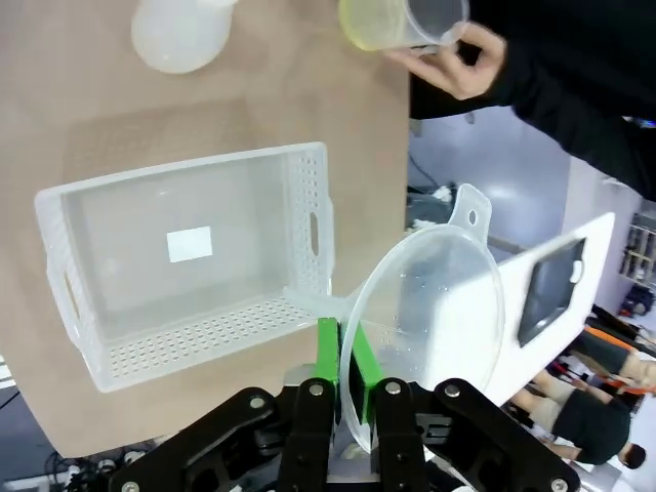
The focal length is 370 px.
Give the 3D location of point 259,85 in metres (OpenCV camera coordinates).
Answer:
(-0.079, -0.189, 0.387)

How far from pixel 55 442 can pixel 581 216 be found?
4.456 metres

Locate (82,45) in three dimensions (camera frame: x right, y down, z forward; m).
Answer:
(-0.247, -0.207, 0.270)

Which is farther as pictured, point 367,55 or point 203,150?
point 367,55

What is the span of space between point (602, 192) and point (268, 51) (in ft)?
15.722

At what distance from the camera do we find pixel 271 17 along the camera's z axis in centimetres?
36.3

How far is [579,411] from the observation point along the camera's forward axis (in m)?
1.419

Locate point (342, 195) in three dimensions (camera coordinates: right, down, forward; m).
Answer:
(0.019, -0.077, 0.494)

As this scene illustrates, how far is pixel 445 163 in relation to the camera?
6.421ft

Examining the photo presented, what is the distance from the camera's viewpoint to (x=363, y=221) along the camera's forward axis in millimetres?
526

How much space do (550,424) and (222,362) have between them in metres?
1.804

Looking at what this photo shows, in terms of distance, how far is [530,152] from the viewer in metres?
2.455

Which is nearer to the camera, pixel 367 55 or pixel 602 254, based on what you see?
pixel 367 55

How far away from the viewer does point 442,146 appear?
6.274ft

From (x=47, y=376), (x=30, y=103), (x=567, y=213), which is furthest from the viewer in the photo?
(x=567, y=213)

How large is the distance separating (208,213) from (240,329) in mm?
140

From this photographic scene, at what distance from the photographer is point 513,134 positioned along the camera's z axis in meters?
2.270

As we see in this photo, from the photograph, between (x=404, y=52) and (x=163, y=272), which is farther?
(x=163, y=272)

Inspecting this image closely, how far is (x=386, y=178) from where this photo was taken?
0.525 metres

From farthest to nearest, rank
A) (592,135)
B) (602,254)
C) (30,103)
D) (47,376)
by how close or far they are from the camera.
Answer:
(602,254)
(592,135)
(47,376)
(30,103)

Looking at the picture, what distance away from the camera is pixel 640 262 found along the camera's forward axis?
5.539 metres

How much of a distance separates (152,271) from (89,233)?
0.085 m

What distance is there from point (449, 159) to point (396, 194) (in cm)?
159.7
